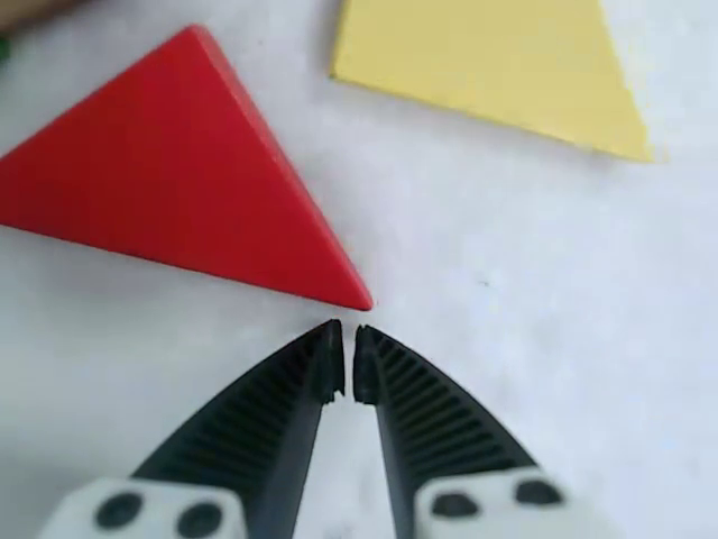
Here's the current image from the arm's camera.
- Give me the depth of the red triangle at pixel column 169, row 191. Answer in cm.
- 10.5 centimetres.
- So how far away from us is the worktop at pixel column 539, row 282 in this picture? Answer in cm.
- 12.7 centimetres.
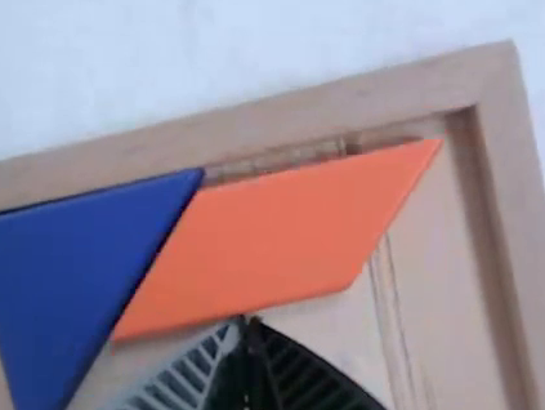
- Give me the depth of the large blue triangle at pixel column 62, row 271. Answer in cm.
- 12.1 centimetres.
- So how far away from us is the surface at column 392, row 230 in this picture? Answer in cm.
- 12.2 centimetres.
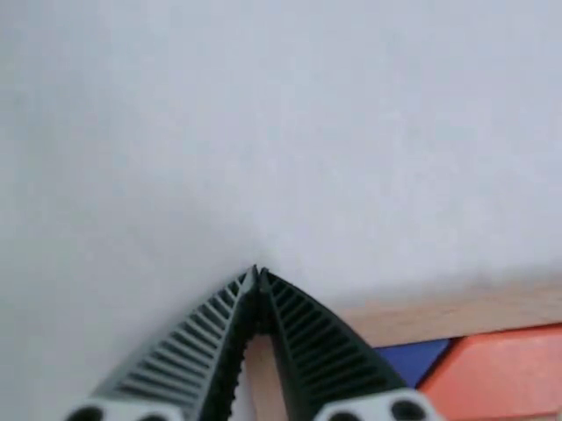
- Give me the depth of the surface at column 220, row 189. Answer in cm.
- 12.2 centimetres.
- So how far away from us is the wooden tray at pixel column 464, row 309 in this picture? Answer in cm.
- 11.0 centimetres.
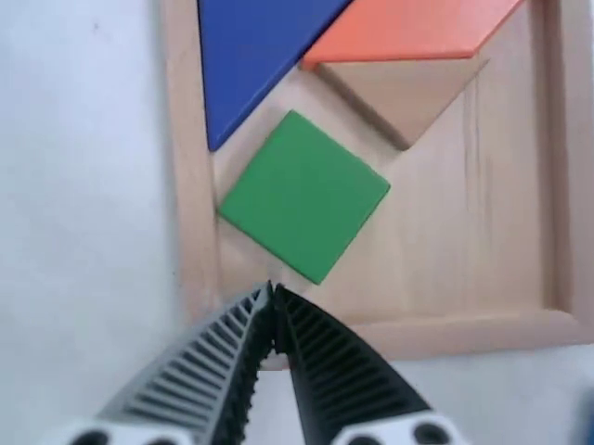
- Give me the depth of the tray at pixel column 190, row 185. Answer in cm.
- 11.7 centimetres.
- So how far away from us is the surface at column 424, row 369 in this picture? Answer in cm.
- 12.6 centimetres.
